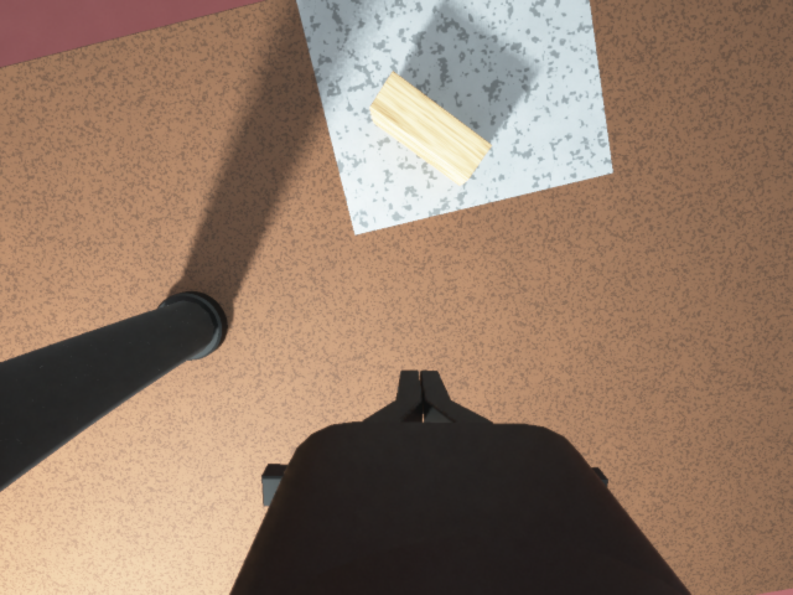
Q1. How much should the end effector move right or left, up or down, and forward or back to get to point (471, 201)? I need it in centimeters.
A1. 8.4 cm to the right, 9.3 cm up and 34.8 cm forward to get there.

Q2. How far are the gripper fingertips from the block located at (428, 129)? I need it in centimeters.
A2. approx 33.0 cm

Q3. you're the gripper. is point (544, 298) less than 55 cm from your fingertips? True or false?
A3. True.

